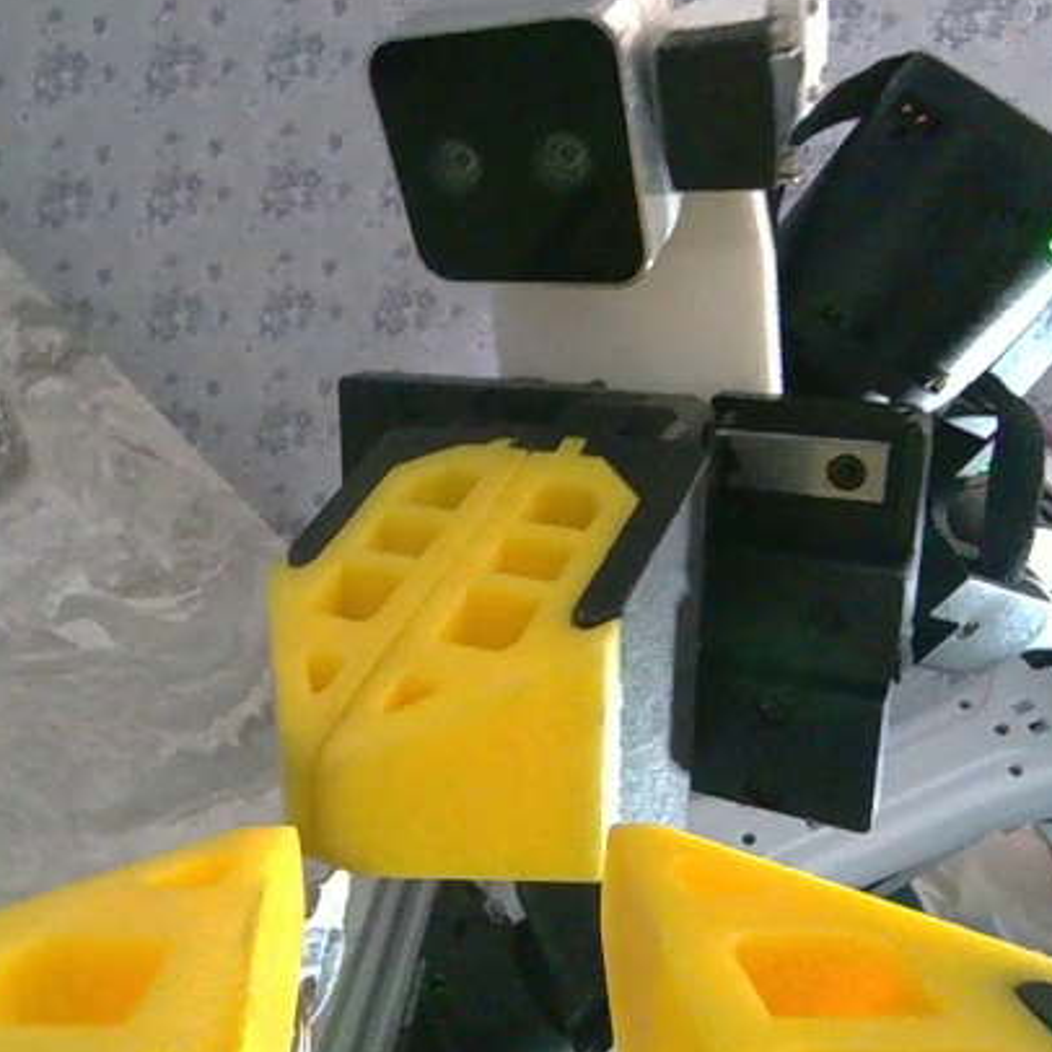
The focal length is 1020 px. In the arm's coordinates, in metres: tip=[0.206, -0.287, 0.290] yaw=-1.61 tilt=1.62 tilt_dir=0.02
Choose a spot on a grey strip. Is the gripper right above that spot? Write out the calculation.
Grey strip: at (369, 991)
Where the gripper would land: below the image
Offset right in the image ≈ 0.209 m
Offset up in the image ≈ 0.283 m
Image right, in the arm's axes = (cos(yaw), sin(yaw)) = (cos(-1.61), sin(-1.61)) = (-0.039, -0.999)
Image up, in the arm's axes = (-sin(yaw), cos(yaw)) = (0.999, -0.039)
Move = offset right × image right + offset up × image up = 0.209 × (-0.039, -0.999) + 0.283 × (0.999, -0.039) = (0.275, -0.220) m
New position = tip + move = (0.206, -0.287) + (0.275, -0.220) = (0.481, -0.507) m
Distance to move = √(0.275² + (-0.220)²) = 0.352 m
Lined up (within 0.02 m)? 0.352 ≥ 0.02, so no
